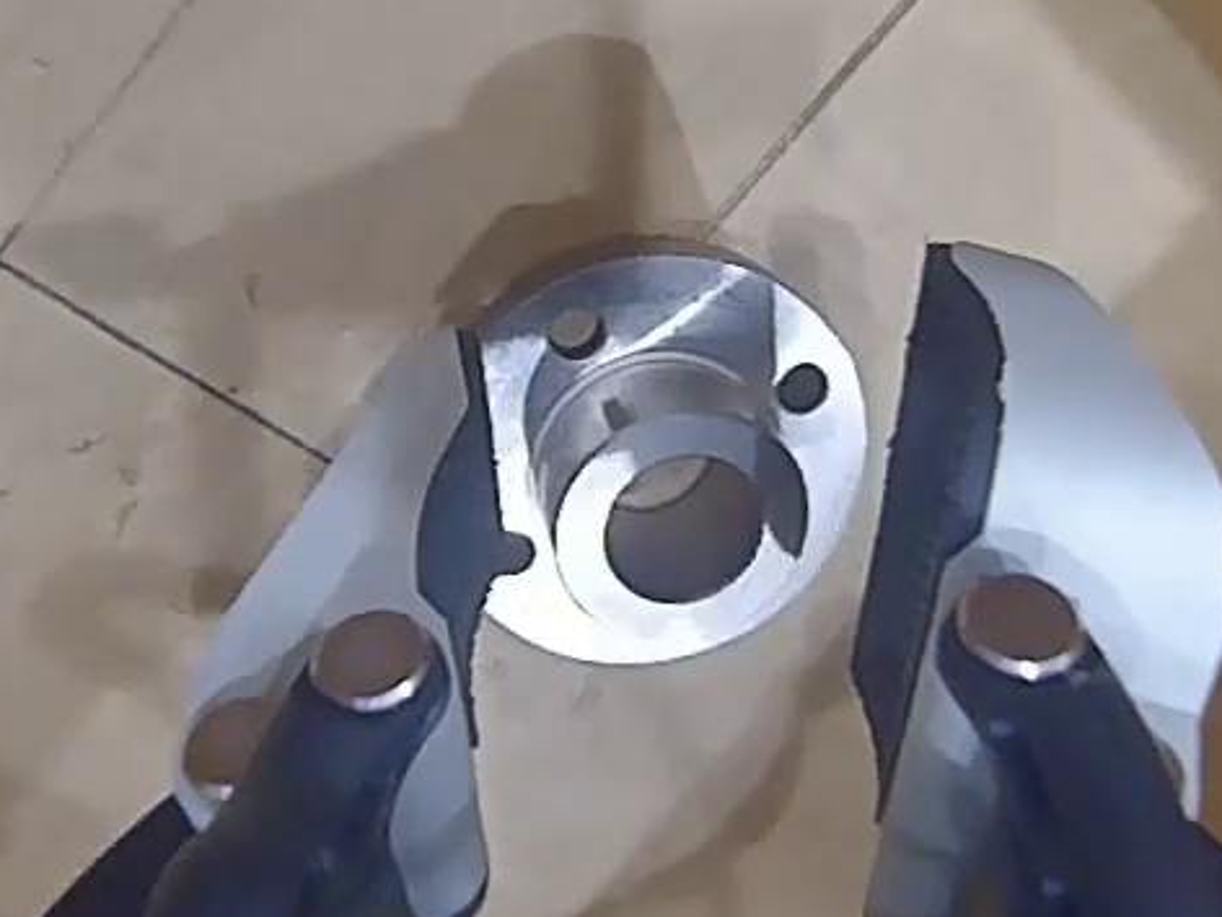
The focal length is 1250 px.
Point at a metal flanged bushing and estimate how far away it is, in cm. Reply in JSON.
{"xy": [671, 402], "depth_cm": 14.8}
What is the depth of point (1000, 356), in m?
0.106
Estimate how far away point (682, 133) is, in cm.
15.2
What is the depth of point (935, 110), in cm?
15.9
